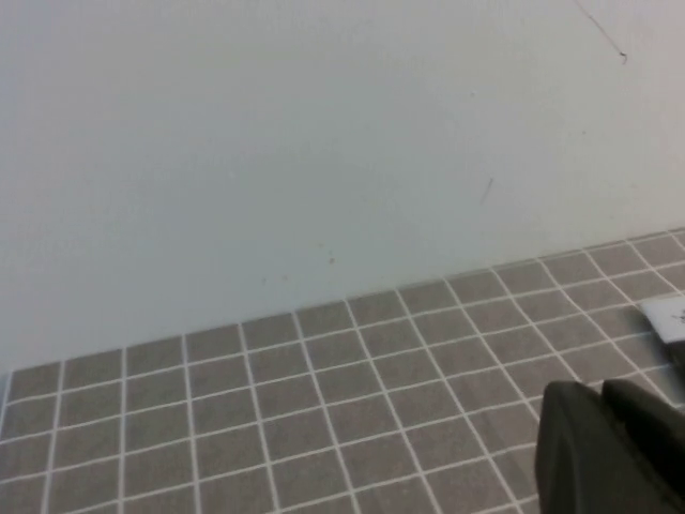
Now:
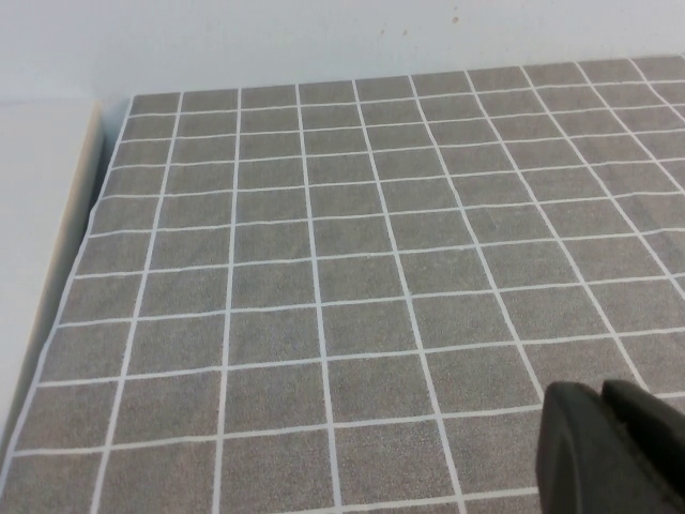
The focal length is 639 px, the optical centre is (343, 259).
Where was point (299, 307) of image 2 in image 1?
out of view
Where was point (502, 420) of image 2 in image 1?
out of view
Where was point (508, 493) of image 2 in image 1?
out of view
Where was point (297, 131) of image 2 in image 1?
[186, 400]
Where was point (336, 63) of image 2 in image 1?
[221, 311]
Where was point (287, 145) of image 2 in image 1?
[177, 421]
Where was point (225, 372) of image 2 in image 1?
out of view
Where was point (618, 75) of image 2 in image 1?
[484, 292]
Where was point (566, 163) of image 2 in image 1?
[450, 413]
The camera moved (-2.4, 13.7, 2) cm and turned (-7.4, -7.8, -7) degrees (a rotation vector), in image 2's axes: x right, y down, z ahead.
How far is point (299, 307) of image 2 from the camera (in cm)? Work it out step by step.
In image 1: out of view, so can't triangulate
Depth by eye ≈ 36.1 cm
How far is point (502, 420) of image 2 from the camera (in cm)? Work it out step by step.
In image 1: out of view, so can't triangulate
Depth by eye ≈ 29.9 cm
